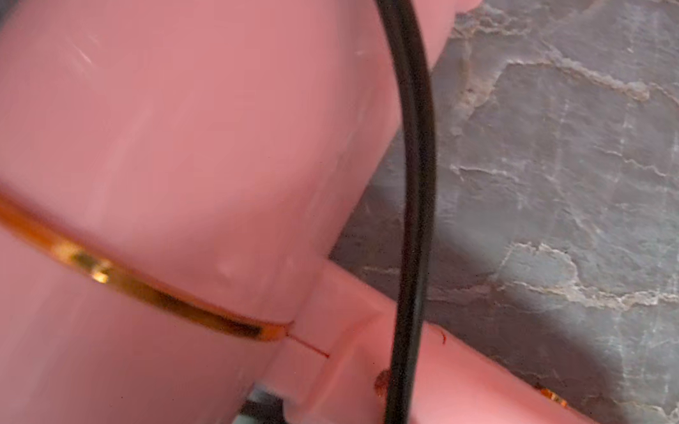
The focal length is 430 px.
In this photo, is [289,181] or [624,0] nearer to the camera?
[289,181]

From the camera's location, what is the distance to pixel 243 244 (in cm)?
6.7

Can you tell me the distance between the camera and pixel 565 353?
0.14 meters

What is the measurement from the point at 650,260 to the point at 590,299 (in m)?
0.03

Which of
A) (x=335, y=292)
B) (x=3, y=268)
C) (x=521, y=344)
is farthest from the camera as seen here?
(x=521, y=344)

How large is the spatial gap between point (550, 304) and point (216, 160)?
0.12 meters

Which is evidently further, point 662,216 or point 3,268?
point 662,216

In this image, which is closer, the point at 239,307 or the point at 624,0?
the point at 239,307

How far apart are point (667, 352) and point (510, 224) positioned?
0.08 m

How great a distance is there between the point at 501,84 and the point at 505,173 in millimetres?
27

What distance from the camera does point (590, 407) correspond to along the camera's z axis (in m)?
0.14

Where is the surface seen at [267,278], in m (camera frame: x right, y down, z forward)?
(-0.011, 0.010, 0.071)

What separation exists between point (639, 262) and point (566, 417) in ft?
0.23

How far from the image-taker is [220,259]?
0.07m

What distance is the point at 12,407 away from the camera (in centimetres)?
5.9

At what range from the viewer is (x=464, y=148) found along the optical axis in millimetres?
136

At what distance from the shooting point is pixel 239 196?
6.5cm

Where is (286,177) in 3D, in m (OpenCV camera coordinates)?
(-0.008, -0.005, 0.068)

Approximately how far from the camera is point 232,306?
0.07 meters

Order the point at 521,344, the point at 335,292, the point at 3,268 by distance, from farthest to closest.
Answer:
the point at 521,344 > the point at 335,292 > the point at 3,268

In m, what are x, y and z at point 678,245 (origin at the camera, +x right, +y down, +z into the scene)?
(0.128, 0.012, 0.148)

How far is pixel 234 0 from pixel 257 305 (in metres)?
0.04

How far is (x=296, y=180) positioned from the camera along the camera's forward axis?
69 mm
